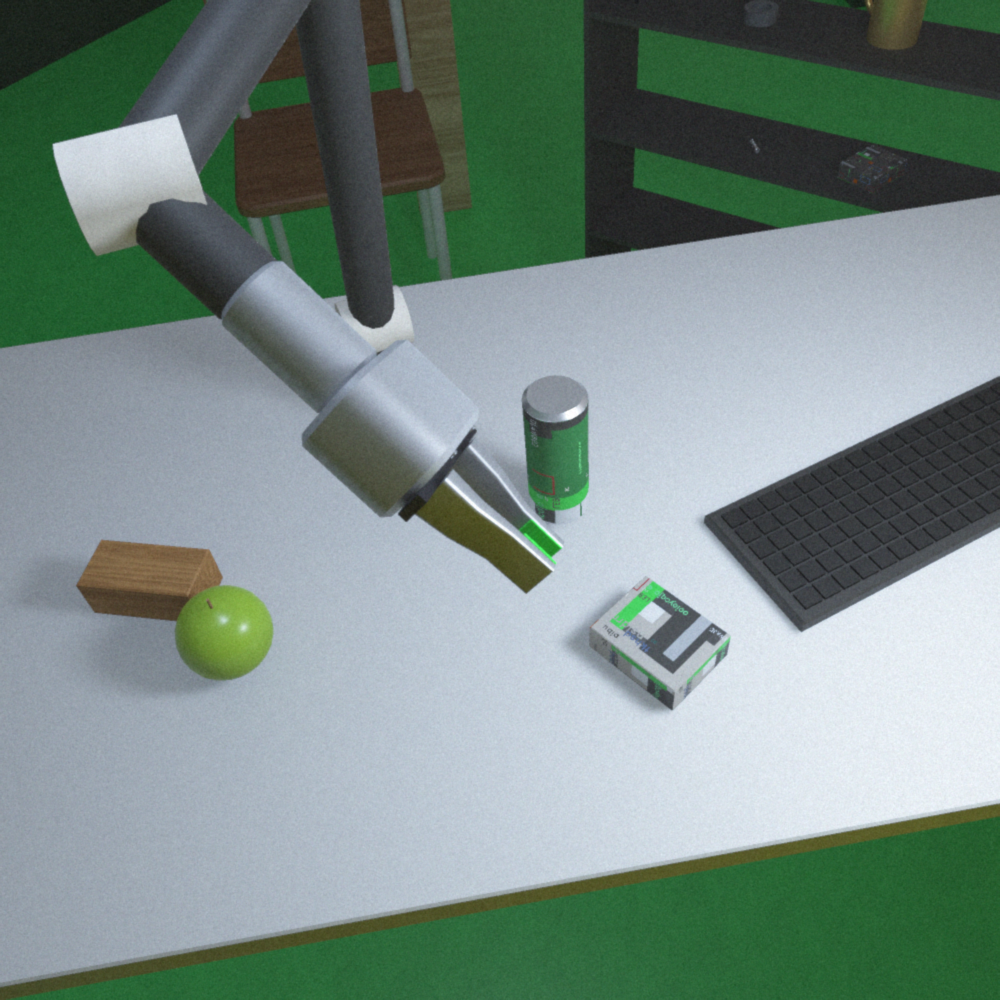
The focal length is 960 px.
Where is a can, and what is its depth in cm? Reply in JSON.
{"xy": [557, 448], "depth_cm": 76.7}
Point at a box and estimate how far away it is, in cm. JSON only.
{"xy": [659, 642], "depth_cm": 72.4}
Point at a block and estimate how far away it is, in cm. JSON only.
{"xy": [146, 579], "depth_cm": 78.3}
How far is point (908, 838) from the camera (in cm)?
148.0
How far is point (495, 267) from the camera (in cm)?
253.0
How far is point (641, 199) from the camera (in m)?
1.931
